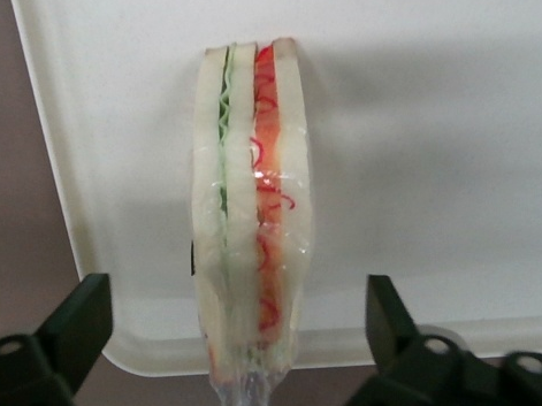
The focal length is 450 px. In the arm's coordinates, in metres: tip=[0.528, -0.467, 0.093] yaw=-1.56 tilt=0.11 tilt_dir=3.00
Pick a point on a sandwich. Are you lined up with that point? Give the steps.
Sandwich: pixel (250, 203)
Going straight down, the gripper lands at: (242, 282)
Error right in the picture ≈ 0.003 m
Error up in the picture ≈ 0.029 m
Picture right, in the arm's axes = (cos(yaw), sin(yaw)) = (cos(-1.56), sin(-1.56)) = (0.011, -1.000)
Picture up, in the arm's axes = (-sin(yaw), cos(yaw)) = (1.000, 0.011)
Move = error right × picture right + error up × picture up = 0.003 × (0.011, -1.000) + 0.029 × (1.000, 0.011) = (0.029, -0.003) m
New position = tip + move = (0.528, -0.467) + (0.029, -0.003) = (0.557, -0.470) m
Distance to move = √(0.029² + (-0.003)²) = 0.029 m
Lined up (within 0.02 m)? 0.029 ≥ 0.02, so no
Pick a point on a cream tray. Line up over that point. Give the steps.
Cream tray: pixel (458, 66)
Going straight down, the gripper lands at: (242, 282)
Error right in the picture ≈ 0.107 m
Error up in the picture ≈ 0.067 m
Picture right, in the arm's axes = (cos(yaw), sin(yaw)) = (cos(-1.56), sin(-1.56)) = (0.011, -1.000)
Picture up, in the arm's axes = (-sin(yaw), cos(yaw)) = (1.000, 0.011)
Move = error right × picture right + error up × picture up = 0.107 × (0.011, -1.000) + 0.067 × (1.000, 0.011) = (0.068, -0.106) m
New position = tip + move = (0.528, -0.467) + (0.068, -0.106) = (0.596, -0.573) m
Distance to move = √(0.068² + (-0.106)²) = 0.126 m
Lined up before moving (within 0.02 m)? 0.126 ≥ 0.02, so no
